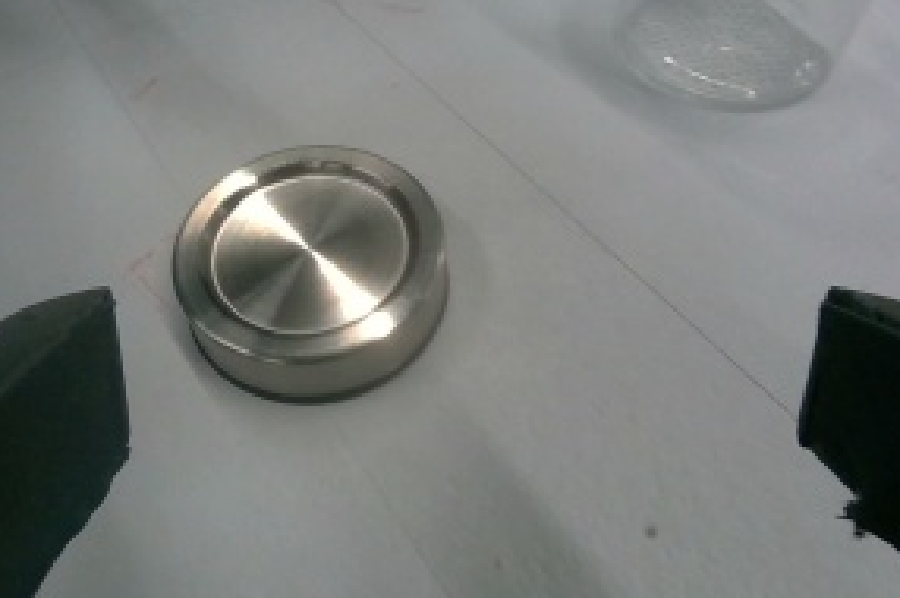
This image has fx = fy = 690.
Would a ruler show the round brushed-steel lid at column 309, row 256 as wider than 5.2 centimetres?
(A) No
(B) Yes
B
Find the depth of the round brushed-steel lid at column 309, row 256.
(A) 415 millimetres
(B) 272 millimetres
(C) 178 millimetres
C
